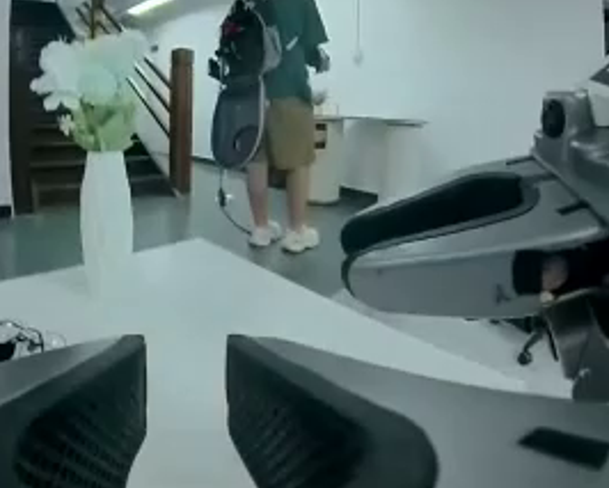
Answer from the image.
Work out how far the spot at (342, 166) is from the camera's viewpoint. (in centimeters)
298.4 cm from the camera.
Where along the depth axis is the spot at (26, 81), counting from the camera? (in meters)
The spot at (26, 81) sits about 1.573 m away.
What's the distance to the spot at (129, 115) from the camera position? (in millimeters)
The camera is 355 mm from the spot at (129, 115).
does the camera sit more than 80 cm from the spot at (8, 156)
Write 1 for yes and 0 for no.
1
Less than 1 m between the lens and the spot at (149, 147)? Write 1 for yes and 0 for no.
0
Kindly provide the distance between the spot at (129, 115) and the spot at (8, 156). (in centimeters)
Roughly 213.8 cm.
